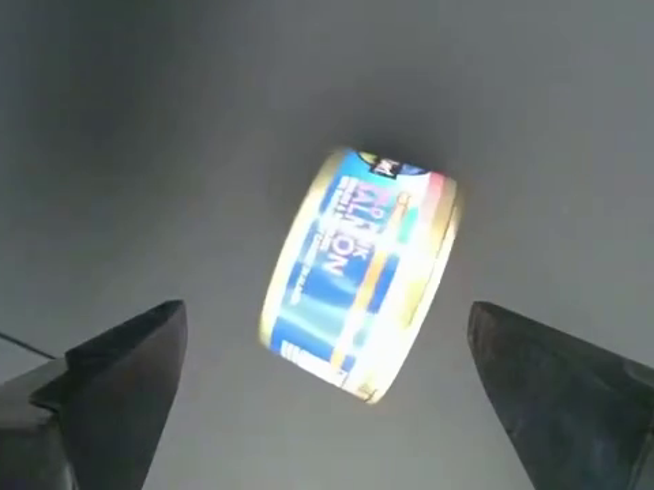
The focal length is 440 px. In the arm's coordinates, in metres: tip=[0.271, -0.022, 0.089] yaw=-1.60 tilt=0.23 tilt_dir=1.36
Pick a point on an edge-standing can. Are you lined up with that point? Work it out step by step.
Edge-standing can: at (371, 237)
Where the gripper would land: (340, 298)
Gap right in the image: about 0.008 m
Gap up in the image: about 0.016 m
Image right, in the arm's axes = (cos(yaw), sin(yaw)) = (cos(-1.60), sin(-1.60)) = (-0.029, -1.000)
Image up, in the arm's axes = (-sin(yaw), cos(yaw)) = (1.000, -0.029)
Move = gap right * image right + gap up * image up = 0.008 * (-0.029, -1.000) + 0.016 * (1.000, -0.029) = (0.016, -0.008) m
New position = tip + move = (0.271, -0.022) + (0.016, -0.008) = (0.287, -0.030) m
Distance to move = sqrt(0.016^2 + (-0.008)^2) = 0.018 m
Lined up (within 0.02 m)? 0.018 < 0.02, so yes
